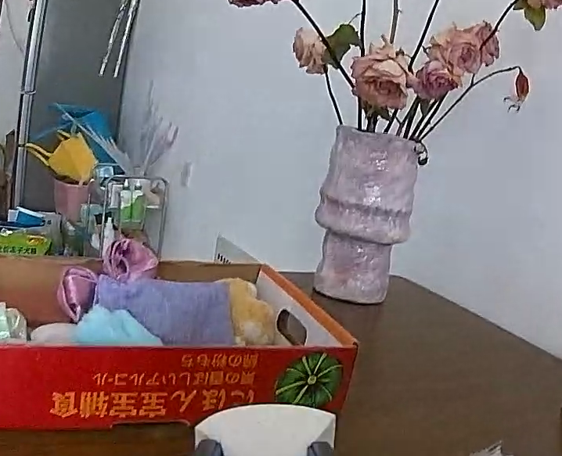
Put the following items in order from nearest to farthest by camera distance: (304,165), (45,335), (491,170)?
(45,335), (491,170), (304,165)

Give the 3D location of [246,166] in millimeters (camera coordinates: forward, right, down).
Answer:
(1706, -98, -181)

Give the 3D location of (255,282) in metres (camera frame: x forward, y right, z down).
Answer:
(0.661, -0.029, 0.062)

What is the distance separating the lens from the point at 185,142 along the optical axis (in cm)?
216.7

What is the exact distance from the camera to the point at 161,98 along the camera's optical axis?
247.7cm

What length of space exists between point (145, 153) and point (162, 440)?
2340mm

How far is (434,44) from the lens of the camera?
0.69m

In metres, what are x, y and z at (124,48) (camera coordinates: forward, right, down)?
(3.053, -0.849, -1.012)

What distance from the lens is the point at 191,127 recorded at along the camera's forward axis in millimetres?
2131

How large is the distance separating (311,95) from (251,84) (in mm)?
352

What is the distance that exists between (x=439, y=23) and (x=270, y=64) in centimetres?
69.4

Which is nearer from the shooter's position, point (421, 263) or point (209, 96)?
point (421, 263)

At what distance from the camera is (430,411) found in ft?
1.70

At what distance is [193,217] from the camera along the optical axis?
6.702 feet

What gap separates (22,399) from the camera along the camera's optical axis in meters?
0.37

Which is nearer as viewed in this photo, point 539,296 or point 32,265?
point 32,265

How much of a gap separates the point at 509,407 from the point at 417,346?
15.8 cm

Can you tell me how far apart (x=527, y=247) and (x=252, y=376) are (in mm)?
550

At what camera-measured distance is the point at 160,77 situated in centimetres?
252.1

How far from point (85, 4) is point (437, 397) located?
117.46 inches

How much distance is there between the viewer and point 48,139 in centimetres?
286.7

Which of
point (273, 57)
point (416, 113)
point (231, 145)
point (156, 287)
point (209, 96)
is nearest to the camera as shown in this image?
point (156, 287)

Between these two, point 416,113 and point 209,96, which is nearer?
point 416,113
